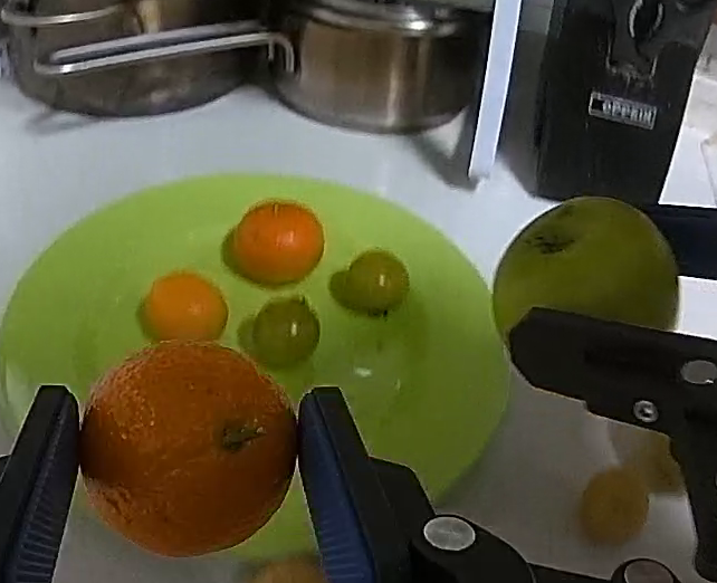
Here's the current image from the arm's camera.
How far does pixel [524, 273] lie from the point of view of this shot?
Approx. 6.4 inches.

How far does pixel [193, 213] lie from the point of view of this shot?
Approx. 13.8 inches.

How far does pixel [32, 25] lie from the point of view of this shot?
Approx. 14.9 inches.

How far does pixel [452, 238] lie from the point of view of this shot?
Approx. 15.1 inches.

